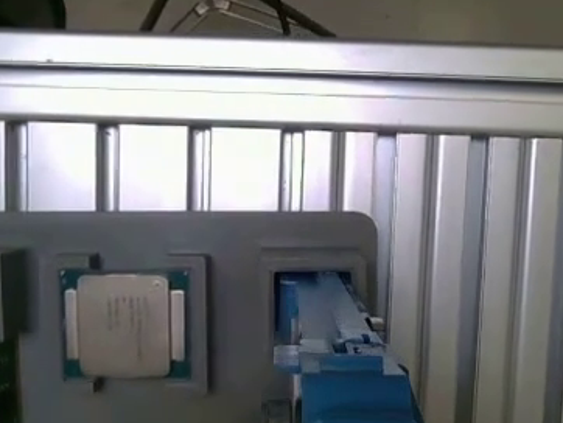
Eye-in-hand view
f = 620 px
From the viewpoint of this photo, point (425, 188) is 0.27 m away.
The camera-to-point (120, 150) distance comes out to 0.26 m.
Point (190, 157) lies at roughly 0.27 m from the camera.
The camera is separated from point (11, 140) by 0.27 m.
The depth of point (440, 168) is 0.26 m.
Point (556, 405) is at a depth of 0.27 m.
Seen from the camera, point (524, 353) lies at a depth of 0.27 m.
